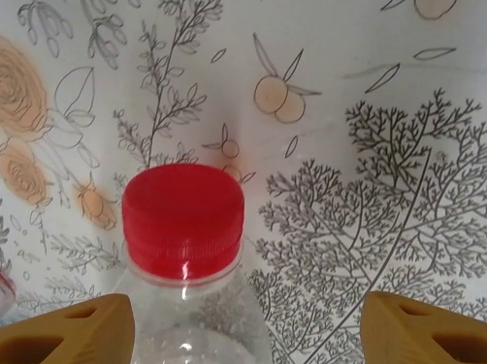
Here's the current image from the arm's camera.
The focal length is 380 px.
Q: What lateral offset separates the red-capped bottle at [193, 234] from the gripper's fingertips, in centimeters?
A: 1.3 centimeters left
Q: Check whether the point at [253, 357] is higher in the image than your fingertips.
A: no
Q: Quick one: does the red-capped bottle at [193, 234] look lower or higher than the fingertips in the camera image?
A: higher
